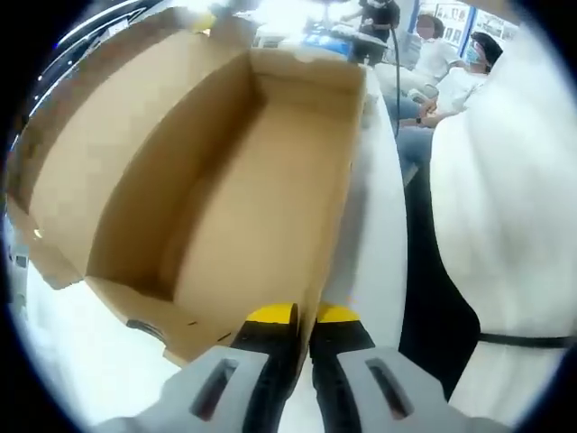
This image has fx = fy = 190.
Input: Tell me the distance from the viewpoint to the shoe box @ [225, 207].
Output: Approximately 19.3 cm
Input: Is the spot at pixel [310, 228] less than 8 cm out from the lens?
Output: No
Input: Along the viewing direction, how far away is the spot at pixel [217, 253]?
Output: Approximately 17.5 cm
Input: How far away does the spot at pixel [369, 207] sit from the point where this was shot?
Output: Approximately 20.1 cm
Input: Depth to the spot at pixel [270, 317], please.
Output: Approximately 8.3 cm
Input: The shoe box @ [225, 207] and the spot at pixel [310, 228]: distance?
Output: Approximately 9.2 cm
